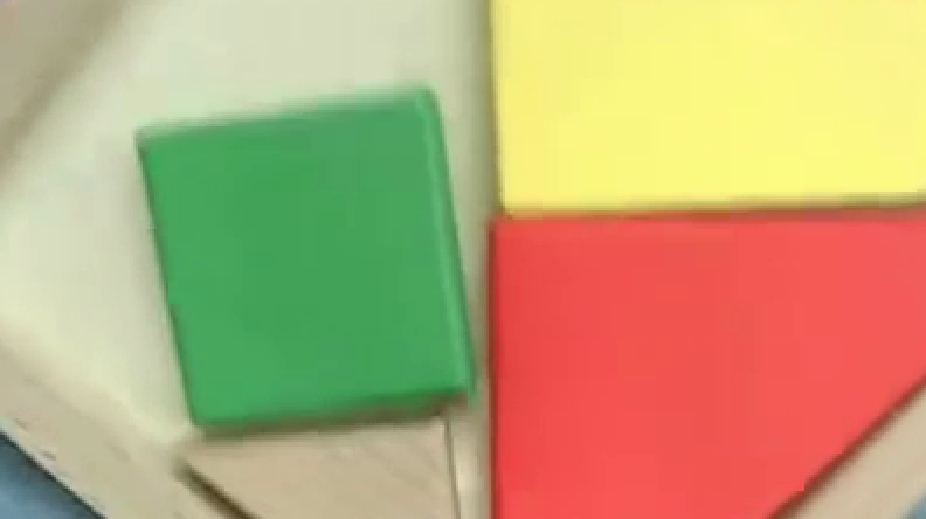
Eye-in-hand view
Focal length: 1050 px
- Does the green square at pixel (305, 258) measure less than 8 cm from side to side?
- yes
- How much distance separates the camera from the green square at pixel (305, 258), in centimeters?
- about 12.3 cm
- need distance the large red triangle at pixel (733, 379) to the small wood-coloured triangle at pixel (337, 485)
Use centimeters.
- about 5.2 cm
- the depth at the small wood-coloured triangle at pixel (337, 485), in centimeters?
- about 13.7 cm
